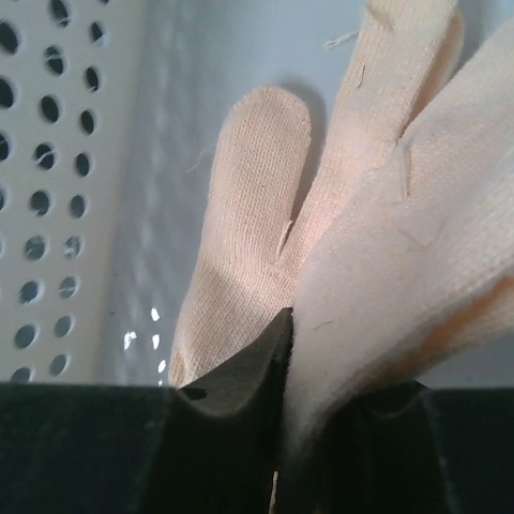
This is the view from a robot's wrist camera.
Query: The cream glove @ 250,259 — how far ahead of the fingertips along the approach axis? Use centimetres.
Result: 1.4 cm
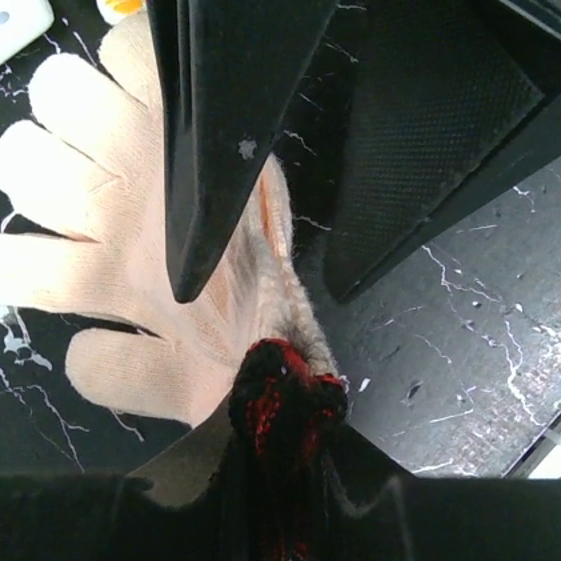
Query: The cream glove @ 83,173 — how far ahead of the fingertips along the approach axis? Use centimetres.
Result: 10.2 cm
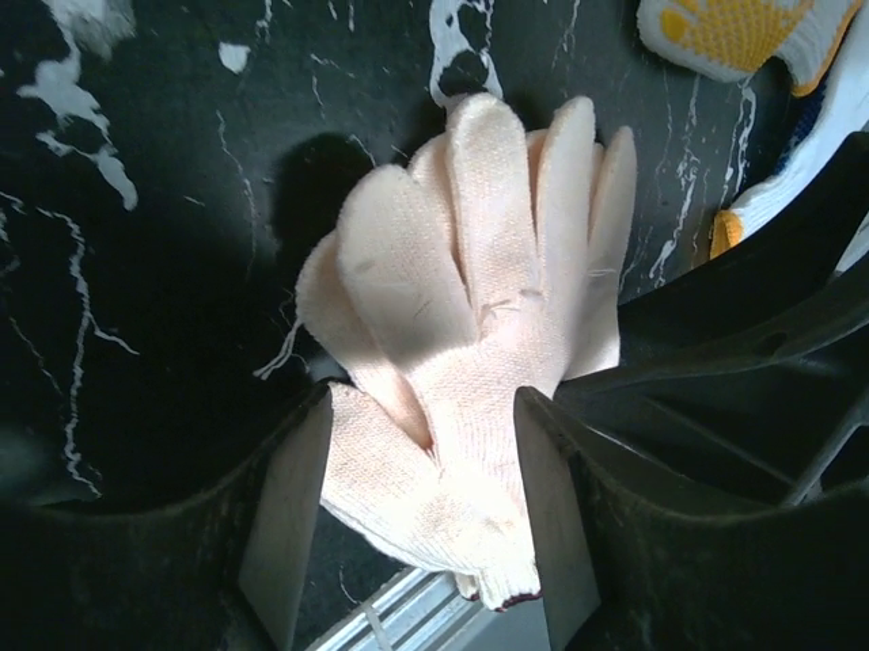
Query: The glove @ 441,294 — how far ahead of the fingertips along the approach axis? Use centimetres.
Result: 2.0 cm
